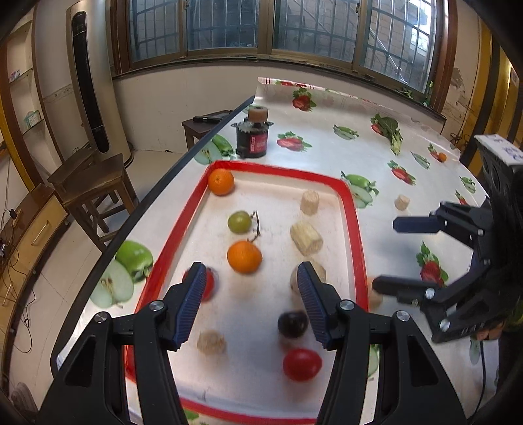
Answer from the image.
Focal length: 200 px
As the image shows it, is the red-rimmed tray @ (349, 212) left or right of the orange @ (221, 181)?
right
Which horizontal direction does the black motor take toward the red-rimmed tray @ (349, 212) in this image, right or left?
right
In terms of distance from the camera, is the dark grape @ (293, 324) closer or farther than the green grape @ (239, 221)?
closer
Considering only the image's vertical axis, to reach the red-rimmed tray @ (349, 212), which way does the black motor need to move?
down
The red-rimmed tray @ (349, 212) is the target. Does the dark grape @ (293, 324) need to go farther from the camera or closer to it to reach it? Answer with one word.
farther
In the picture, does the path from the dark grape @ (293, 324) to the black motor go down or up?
up
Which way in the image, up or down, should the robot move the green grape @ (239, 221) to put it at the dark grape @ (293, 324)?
down
